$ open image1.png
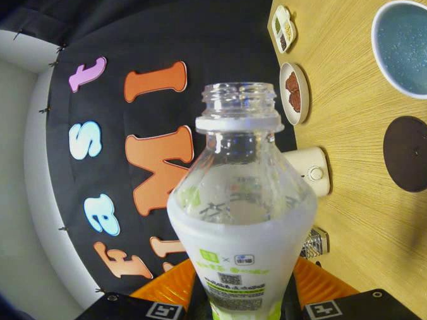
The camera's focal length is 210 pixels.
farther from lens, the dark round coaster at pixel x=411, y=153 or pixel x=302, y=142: pixel x=302, y=142
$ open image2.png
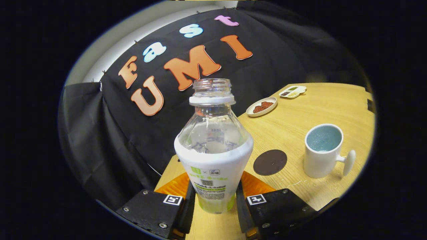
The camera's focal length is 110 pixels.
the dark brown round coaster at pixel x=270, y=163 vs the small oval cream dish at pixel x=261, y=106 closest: dark brown round coaster
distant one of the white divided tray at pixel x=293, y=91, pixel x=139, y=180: pixel x=139, y=180
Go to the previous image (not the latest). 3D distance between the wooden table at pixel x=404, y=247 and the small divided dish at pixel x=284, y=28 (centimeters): 65.2
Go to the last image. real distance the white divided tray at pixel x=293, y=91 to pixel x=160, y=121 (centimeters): 94.6
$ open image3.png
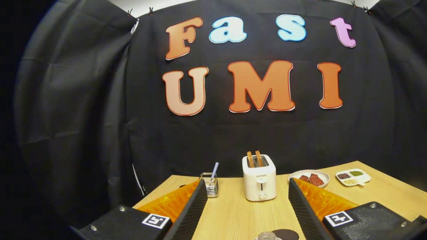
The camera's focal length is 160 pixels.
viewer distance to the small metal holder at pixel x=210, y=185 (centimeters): 60.1
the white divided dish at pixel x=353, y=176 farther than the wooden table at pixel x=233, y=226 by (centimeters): 8.5
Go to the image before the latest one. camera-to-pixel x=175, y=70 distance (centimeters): 64.6
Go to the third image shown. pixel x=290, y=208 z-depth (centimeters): 43.4
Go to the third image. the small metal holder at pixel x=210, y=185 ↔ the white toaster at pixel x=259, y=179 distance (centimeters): 21.0
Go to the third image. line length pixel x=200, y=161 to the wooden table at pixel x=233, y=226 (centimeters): 52.5
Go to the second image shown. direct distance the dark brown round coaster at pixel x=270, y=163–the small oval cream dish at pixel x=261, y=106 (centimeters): 43.0
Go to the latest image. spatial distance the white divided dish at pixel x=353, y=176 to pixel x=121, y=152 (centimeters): 125.0
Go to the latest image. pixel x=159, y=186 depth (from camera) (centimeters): 70.5
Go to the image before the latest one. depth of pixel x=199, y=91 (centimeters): 7.4
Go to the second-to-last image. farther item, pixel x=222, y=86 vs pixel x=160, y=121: pixel x=160, y=121
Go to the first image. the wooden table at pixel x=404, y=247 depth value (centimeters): 15.8
